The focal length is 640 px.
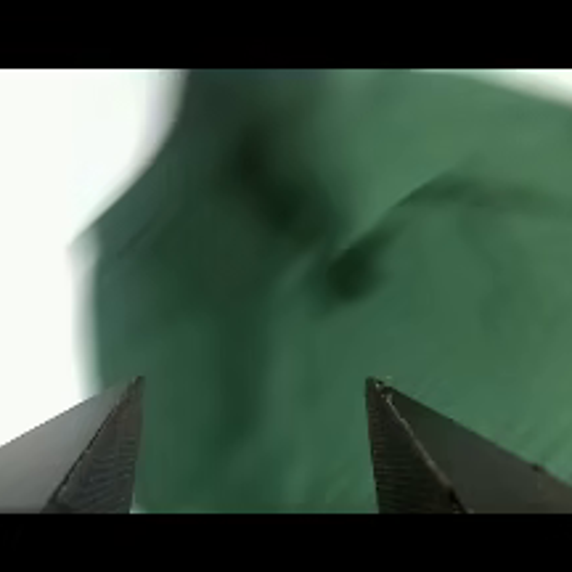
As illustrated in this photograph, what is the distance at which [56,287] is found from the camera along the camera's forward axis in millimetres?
309

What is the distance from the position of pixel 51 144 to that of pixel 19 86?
0.028 metres

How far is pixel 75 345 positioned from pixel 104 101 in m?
0.122

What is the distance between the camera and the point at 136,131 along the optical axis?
1.057 feet

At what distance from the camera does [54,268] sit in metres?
0.307

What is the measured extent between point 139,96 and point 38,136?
5.6 centimetres

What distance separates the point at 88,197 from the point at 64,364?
0.279 ft

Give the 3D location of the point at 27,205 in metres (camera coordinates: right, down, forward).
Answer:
(-0.121, -0.038, 0.295)

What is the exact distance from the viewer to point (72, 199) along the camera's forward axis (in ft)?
1.009

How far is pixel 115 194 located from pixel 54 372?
3.73 inches

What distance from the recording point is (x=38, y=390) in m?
0.312

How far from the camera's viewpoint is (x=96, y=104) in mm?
308

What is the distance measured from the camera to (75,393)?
323 millimetres

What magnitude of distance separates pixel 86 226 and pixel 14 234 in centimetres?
3.4

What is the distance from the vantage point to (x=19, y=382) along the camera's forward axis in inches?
12.05

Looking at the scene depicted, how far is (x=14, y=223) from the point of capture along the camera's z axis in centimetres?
29.3

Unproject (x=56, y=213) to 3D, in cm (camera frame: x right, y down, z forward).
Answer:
(-11.0, -3.5, 30.3)

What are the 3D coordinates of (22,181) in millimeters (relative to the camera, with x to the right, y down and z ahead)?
(-122, -49, 292)
